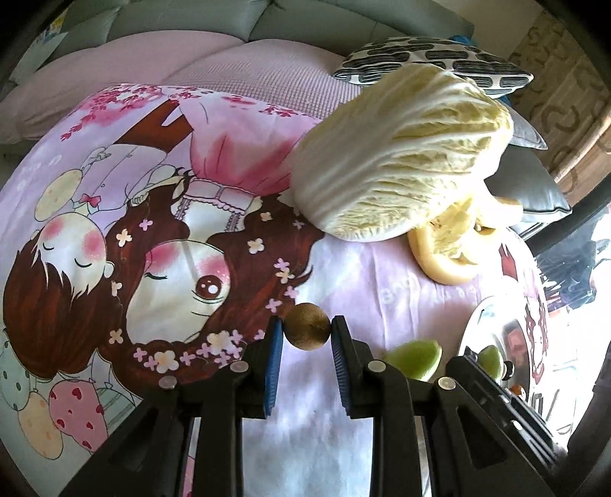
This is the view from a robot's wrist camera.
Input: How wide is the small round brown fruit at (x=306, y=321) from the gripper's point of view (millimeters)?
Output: 24 millimetres
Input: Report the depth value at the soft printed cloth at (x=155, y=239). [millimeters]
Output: 156 millimetres
